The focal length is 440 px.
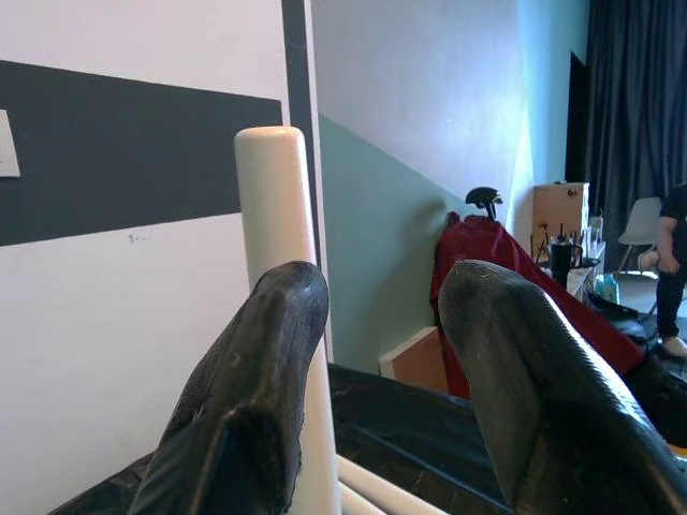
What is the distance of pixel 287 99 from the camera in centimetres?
85.4

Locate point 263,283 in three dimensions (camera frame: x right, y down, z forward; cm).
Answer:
(-1.7, 0.5, 8.6)

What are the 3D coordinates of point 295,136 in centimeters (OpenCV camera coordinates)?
(-1.8, -4.0, 14.5)

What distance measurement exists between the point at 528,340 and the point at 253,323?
0.143ft

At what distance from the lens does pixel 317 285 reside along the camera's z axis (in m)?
0.095

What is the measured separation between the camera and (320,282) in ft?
0.321

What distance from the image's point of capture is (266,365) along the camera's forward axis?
0.210 ft

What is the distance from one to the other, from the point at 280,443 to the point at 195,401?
0.014m

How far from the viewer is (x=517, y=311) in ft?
0.235

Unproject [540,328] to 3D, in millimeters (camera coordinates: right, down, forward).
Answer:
(30, 11, 67)

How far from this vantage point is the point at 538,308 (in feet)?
0.233

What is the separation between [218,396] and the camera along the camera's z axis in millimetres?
61

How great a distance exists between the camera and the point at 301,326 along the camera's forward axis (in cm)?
7.8

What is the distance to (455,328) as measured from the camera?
3.76 inches

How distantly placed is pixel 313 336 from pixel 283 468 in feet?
0.092

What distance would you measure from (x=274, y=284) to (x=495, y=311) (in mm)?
41
